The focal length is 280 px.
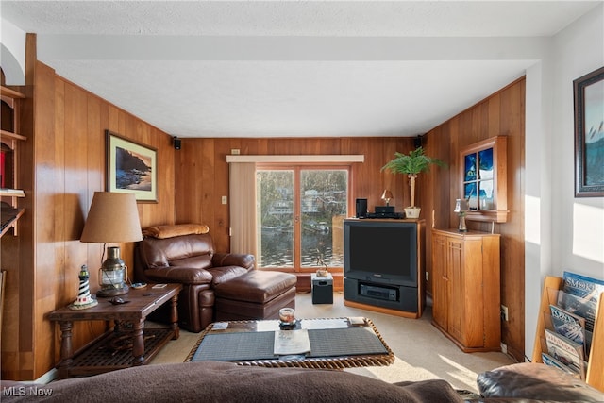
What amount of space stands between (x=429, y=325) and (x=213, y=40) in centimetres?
340

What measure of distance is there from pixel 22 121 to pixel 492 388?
3.14m

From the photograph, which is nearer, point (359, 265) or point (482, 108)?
point (482, 108)

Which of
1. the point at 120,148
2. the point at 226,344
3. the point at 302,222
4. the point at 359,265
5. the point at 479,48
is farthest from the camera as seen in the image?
the point at 302,222

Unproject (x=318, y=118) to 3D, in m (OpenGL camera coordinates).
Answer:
(0.20, 1.00, -3.40)

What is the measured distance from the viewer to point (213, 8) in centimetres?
169

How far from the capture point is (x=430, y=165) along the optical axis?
12.9 ft

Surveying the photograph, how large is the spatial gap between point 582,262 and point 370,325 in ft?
4.62

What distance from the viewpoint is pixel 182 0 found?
64.4 inches

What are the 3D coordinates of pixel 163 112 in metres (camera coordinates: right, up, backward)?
(-1.55, 1.00, -3.19)

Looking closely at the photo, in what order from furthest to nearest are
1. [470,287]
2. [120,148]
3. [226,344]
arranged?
1. [120,148]
2. [470,287]
3. [226,344]

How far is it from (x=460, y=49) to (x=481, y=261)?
1.75 metres

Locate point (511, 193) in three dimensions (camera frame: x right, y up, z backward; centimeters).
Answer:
(179, 6, -243)

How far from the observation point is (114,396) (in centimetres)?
52

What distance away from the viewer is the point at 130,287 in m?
2.76

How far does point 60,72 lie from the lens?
2.21 metres

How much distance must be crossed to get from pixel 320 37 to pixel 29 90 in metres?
2.09

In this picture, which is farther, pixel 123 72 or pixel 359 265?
pixel 359 265

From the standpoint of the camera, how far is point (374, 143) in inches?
171

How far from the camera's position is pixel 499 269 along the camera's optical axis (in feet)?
8.32

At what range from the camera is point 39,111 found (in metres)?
2.05

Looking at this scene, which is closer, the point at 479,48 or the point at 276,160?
the point at 479,48

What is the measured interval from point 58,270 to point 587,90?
3882 mm
